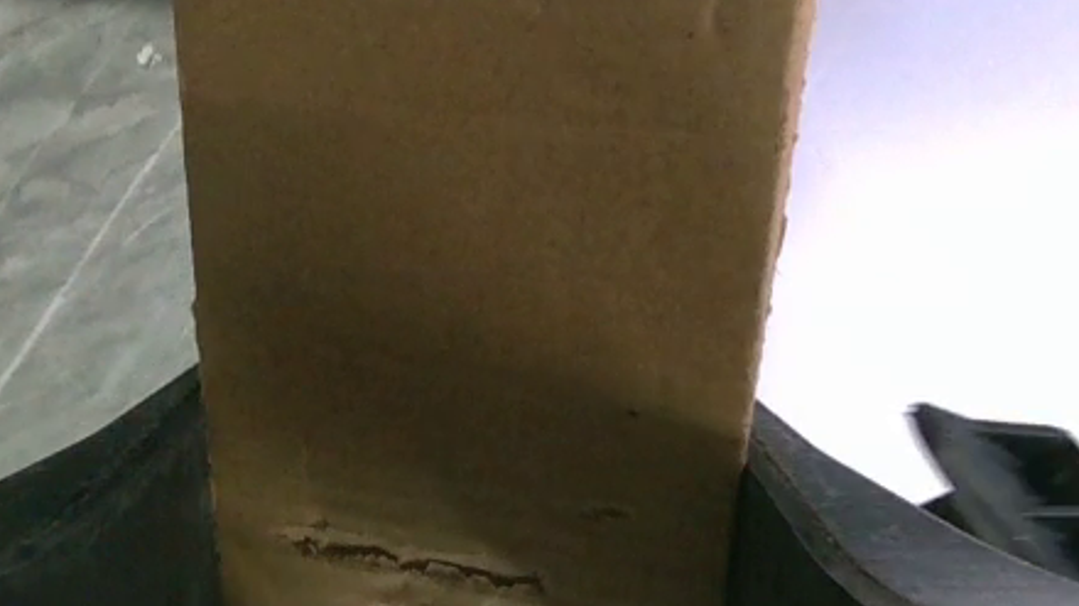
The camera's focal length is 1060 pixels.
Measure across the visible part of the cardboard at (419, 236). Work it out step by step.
Actual span ≈ 5.7 cm
Edge pixels: (194, 236), (778, 236)
Span in pixels = 778 − 194 = 584 px
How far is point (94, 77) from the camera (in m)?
0.229
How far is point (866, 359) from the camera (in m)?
0.722
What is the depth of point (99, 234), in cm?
26.6
